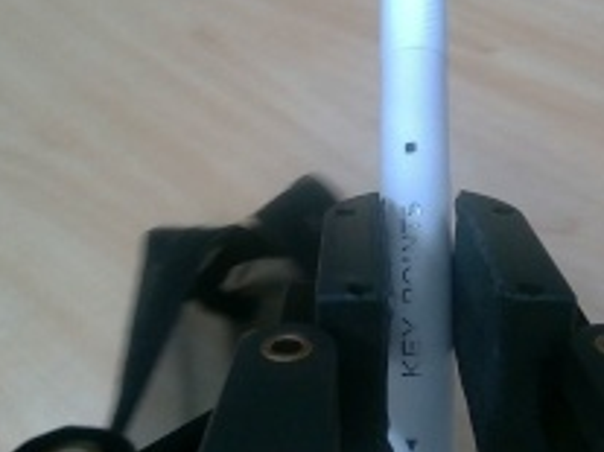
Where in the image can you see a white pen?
(415, 164)

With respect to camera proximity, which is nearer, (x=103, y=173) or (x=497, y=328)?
(x=497, y=328)

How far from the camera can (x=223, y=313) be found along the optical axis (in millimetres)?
250

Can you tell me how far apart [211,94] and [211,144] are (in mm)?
30

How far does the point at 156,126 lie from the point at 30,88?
86 millimetres

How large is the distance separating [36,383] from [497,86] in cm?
22.8

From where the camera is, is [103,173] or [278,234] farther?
[103,173]

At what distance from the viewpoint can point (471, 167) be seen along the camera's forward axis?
25.5 cm

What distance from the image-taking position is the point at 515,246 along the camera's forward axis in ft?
0.283

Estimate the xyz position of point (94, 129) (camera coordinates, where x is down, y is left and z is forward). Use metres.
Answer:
(-0.048, 0.101, 0.322)

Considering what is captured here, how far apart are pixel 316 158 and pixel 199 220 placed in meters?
0.057

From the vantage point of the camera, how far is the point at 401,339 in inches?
3.72

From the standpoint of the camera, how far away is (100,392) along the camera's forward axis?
0.254 meters

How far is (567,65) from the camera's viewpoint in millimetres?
266

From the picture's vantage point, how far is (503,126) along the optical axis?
10.26 inches

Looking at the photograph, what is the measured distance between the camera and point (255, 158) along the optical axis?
28.7 centimetres

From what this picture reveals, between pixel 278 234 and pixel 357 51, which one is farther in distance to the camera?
pixel 357 51

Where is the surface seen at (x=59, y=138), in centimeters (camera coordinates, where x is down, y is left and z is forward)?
(-4.4, 11.9, 32.5)
